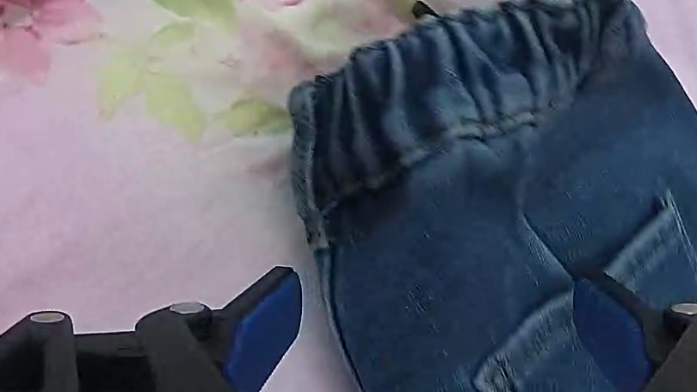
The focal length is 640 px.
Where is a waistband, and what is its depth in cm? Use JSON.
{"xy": [469, 74], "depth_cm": 21.9}
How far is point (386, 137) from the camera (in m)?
0.208
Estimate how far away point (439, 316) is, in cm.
20.1
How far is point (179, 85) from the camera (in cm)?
21.5
